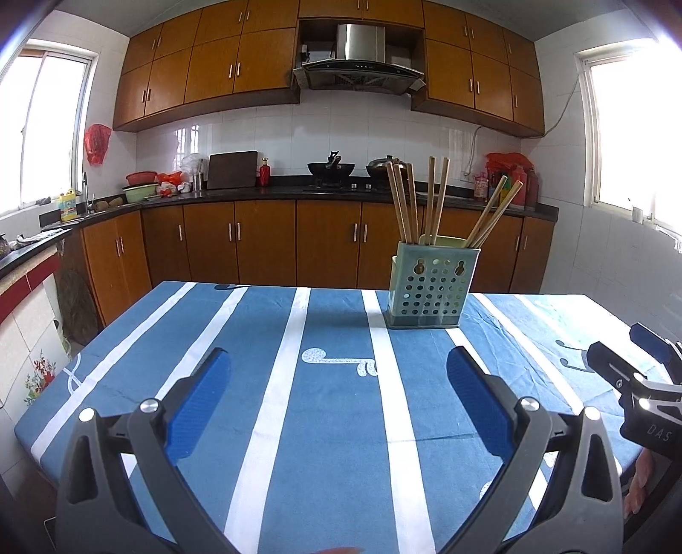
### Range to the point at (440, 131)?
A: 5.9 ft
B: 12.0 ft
A: 5.9 ft

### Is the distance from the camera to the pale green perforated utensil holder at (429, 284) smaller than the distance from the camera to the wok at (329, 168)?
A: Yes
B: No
A: Yes

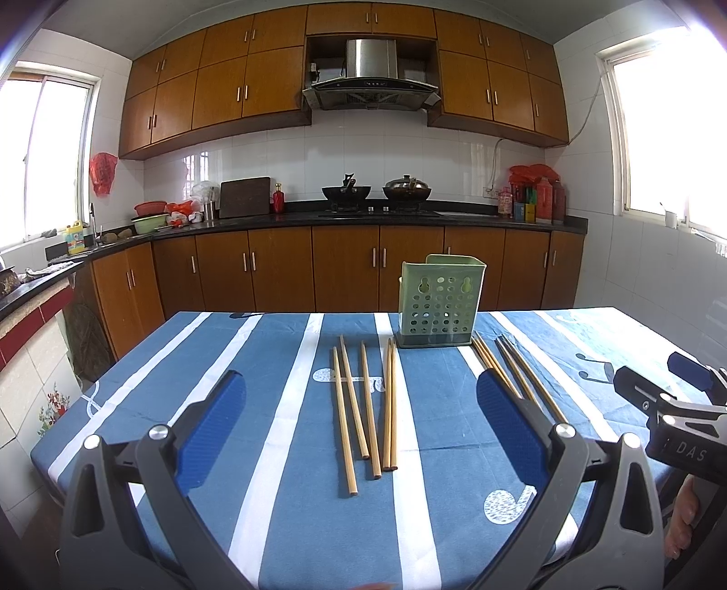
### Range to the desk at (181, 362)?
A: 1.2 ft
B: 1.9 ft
A: 1.2 ft

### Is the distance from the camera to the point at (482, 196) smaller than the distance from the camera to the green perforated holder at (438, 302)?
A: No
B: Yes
A: No

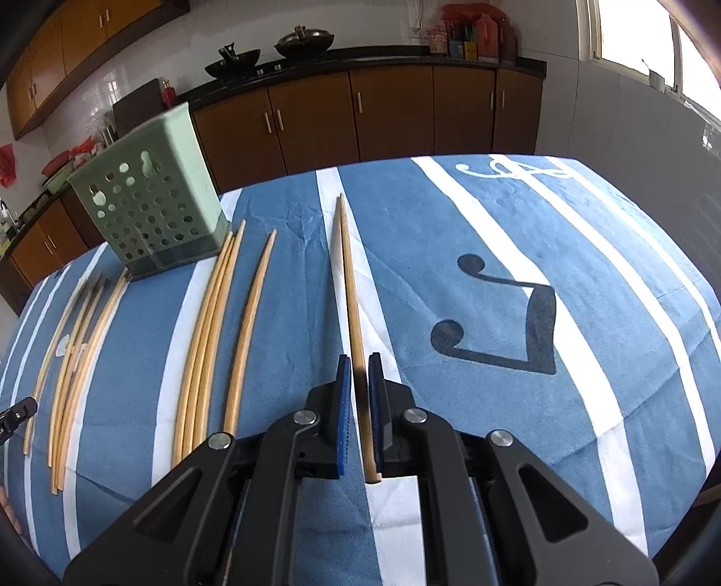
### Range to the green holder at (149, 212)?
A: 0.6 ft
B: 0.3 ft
A: 0.6 ft

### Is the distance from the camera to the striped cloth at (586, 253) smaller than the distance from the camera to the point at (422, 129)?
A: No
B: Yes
B: Yes

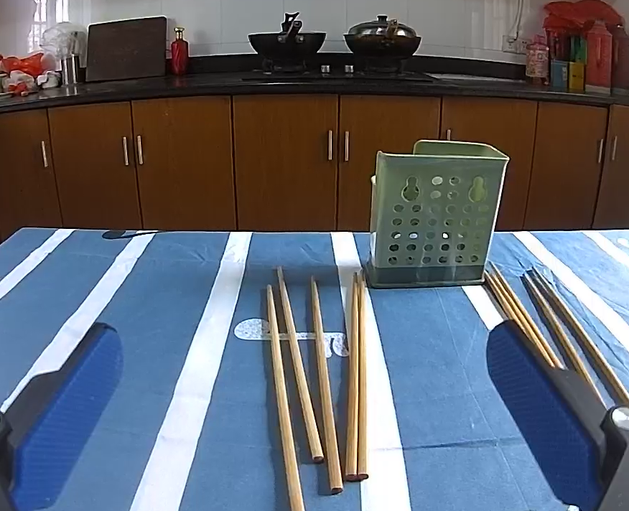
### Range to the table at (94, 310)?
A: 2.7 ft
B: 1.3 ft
B: 1.3 ft

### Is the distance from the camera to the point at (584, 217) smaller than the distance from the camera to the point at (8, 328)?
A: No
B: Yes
A: No

